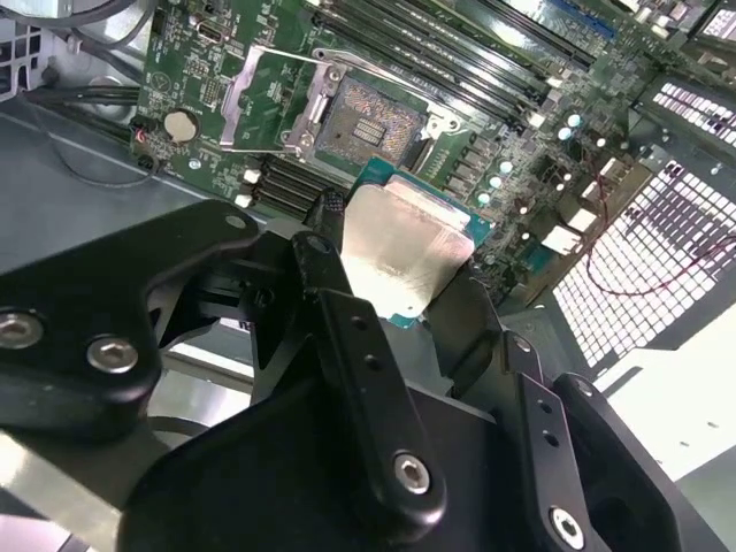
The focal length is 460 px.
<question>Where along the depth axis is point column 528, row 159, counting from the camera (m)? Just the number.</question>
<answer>0.308</answer>
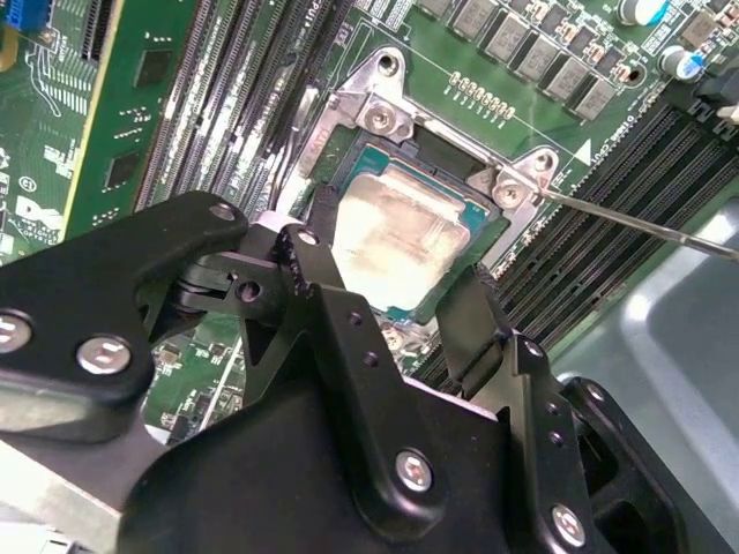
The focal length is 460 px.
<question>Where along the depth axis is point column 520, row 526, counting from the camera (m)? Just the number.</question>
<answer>0.066</answer>
